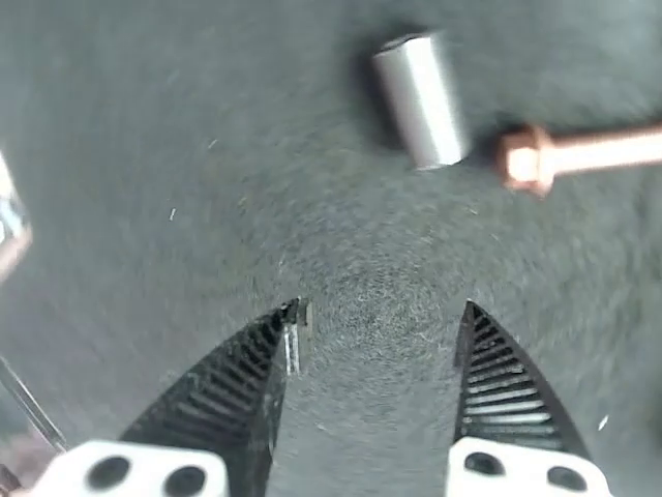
Is it more than 20 centimetres from the camera to the loose grey sleeve at [420, 98]? Yes or no?
Answer:
No
What's the z-distance of the point at [234, 58] from the camera, in cm? Number only.
Answer:
14.1
Quick check: how far is the point at [234, 58] from the loose grey sleeve at [420, 98], in cm? Number only.
Answer:
5.7
Along the viewing direction, how far away is the point at [455, 104], in cm? Number only.
Answer:
14.2
From where this photo was taken, how far away is the point at [649, 89], in cm? Number only.
Answer:
14.0
